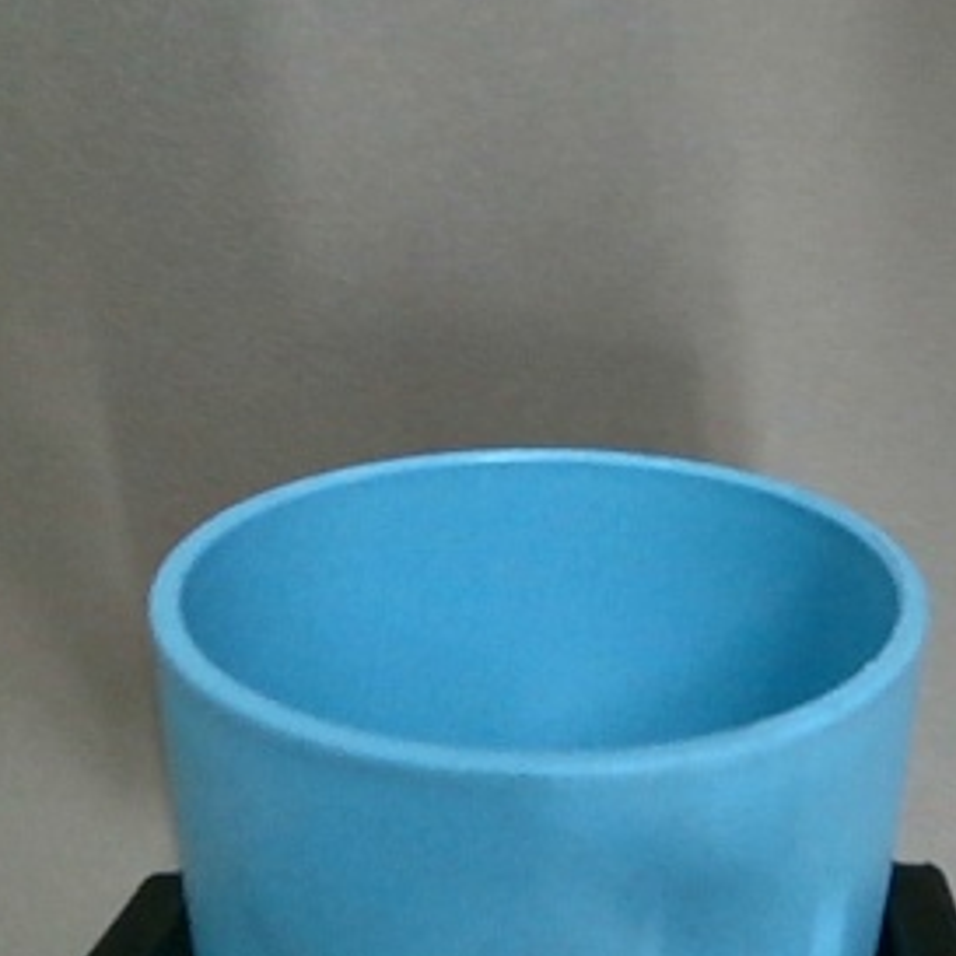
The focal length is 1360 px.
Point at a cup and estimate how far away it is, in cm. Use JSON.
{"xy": [537, 726], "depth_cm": 18.0}
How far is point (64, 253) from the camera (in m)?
0.18
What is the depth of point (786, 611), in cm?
16.6
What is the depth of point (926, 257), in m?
0.20
